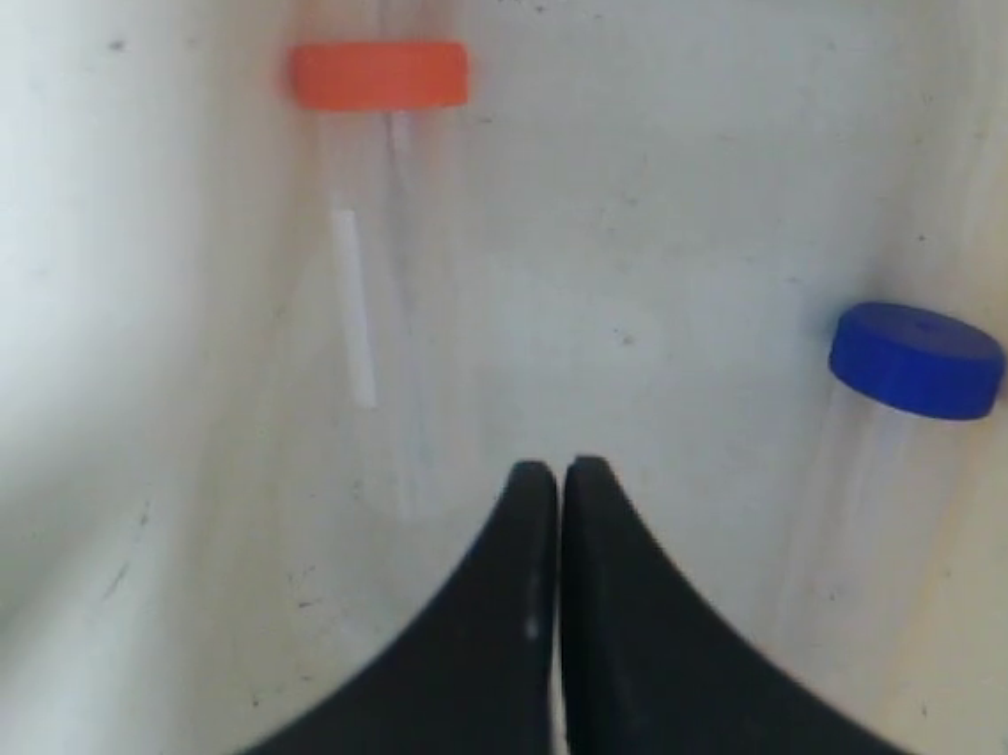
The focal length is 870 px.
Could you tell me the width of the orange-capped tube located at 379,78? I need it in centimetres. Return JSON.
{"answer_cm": 1.3}

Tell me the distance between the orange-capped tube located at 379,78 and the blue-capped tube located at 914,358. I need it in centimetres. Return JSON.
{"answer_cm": 12.1}

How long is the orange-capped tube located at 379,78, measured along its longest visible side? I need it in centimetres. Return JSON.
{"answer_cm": 3.7}

